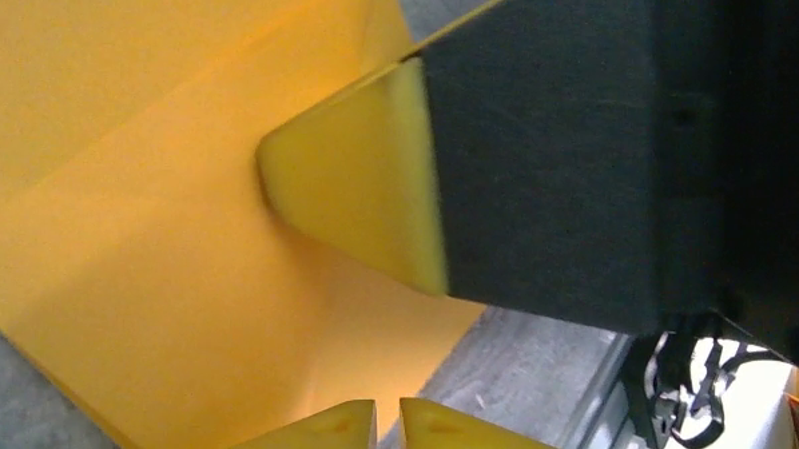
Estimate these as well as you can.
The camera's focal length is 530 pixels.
sideways and vertical correction to aim the gripper at the orange-yellow paper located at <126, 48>?
left by 41 mm; up by 62 mm
What's the distance to the orange-yellow paper from the camera position?
82 mm
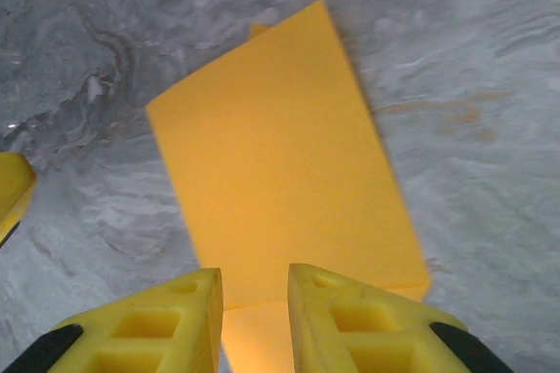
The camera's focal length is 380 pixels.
What's the distance to the orange-yellow paper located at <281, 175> from the camera position?
151 mm
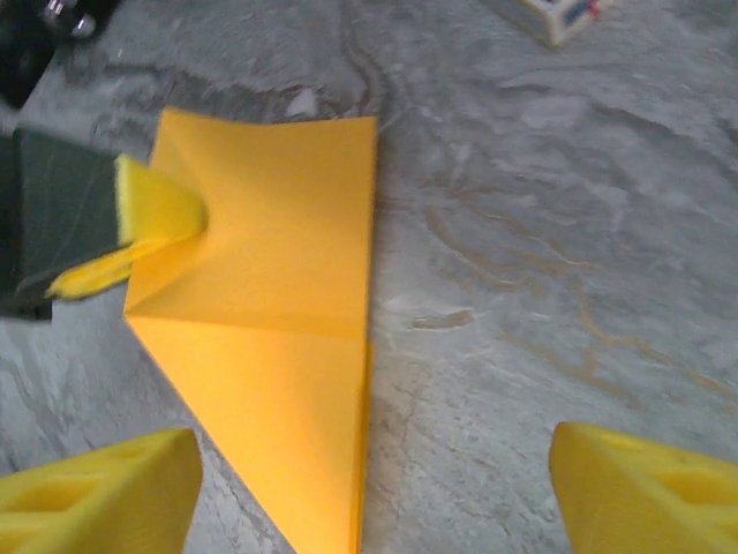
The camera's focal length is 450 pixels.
What's the distance to the paper located at <249, 311> from the camera position?
181 mm
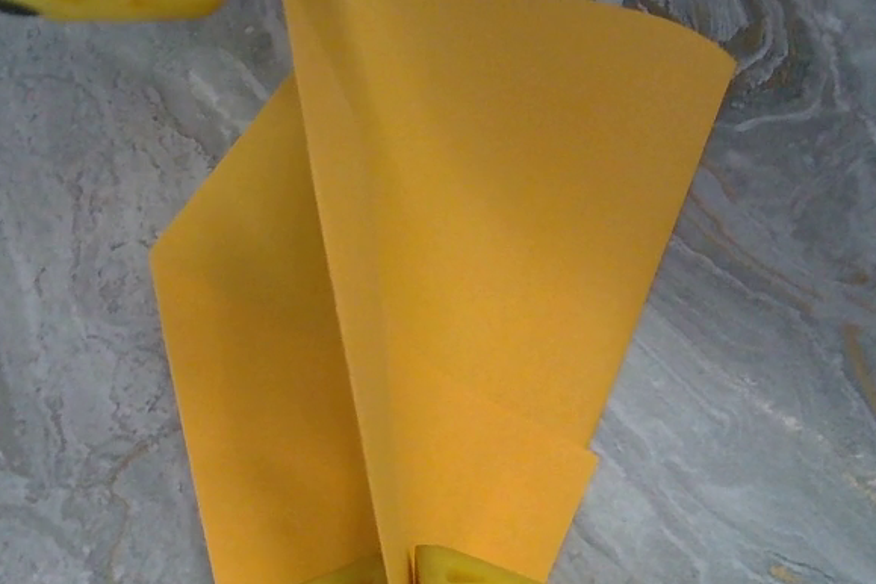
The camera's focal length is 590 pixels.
What's the distance to the paper located at <484, 158> from the camera position?
130 mm
